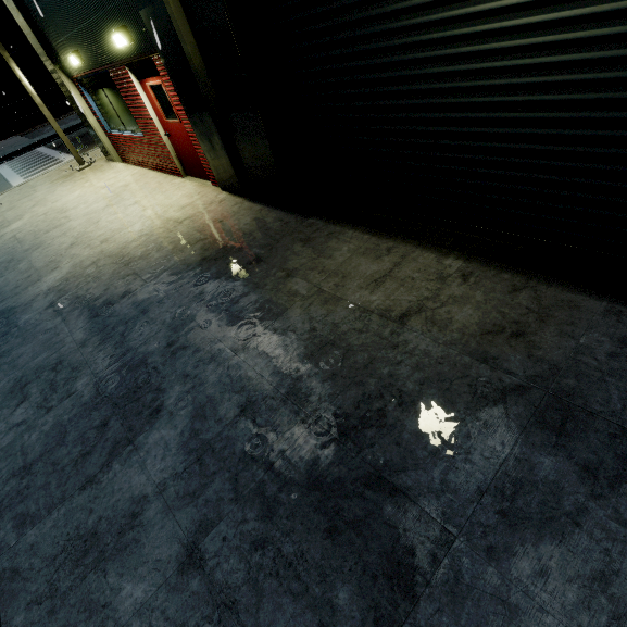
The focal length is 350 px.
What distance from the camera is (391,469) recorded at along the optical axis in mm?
2494

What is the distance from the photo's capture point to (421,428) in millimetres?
2651

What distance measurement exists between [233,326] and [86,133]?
76.7 feet

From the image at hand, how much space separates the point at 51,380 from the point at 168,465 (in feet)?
7.73

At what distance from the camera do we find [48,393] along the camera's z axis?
403cm

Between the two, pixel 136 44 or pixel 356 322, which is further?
pixel 136 44

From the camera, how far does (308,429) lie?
9.44 feet

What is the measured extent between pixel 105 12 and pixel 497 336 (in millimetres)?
8637

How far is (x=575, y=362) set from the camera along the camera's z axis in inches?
107

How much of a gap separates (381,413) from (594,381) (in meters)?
1.55

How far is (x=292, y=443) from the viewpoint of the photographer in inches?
111

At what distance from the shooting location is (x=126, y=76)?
7.45m

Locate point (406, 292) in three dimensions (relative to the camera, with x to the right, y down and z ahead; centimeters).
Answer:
(99, -22, 371)

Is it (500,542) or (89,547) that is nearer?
(500,542)

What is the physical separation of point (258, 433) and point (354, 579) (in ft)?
4.16

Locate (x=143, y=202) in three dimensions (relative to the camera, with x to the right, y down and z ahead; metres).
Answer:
(-3.94, -2.57, 7.97)

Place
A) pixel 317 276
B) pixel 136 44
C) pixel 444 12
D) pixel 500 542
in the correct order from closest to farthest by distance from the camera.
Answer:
pixel 500 542 → pixel 444 12 → pixel 317 276 → pixel 136 44

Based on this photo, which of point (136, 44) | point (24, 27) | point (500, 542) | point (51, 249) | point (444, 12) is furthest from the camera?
point (24, 27)

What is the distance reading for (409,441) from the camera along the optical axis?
2.60 meters

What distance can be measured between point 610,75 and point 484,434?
2.80 metres

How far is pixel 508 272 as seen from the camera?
3.55m

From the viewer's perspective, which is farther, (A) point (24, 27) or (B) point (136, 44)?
(A) point (24, 27)

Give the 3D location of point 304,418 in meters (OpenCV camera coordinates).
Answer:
(-0.08, 0.89, 2.96)
